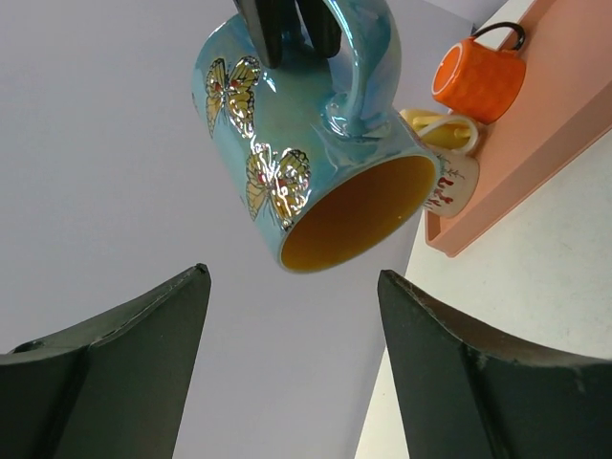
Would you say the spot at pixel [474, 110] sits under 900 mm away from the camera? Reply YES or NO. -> YES.
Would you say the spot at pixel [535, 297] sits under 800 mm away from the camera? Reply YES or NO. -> YES.
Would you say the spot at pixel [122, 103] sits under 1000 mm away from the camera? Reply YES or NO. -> YES.
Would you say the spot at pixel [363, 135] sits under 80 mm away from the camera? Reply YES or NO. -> NO.
